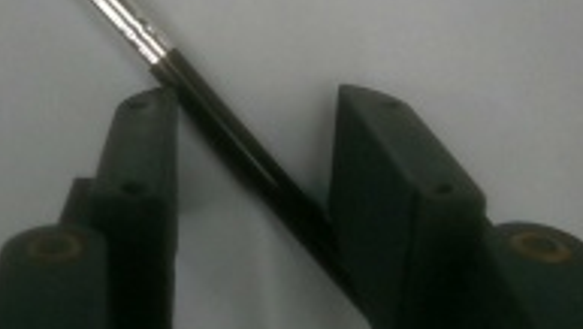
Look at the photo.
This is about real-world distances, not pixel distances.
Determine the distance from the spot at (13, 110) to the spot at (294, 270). 5.7 centimetres
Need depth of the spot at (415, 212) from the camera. 7.5 centimetres
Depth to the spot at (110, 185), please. 7.1 centimetres
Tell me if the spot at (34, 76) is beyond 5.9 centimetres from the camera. yes
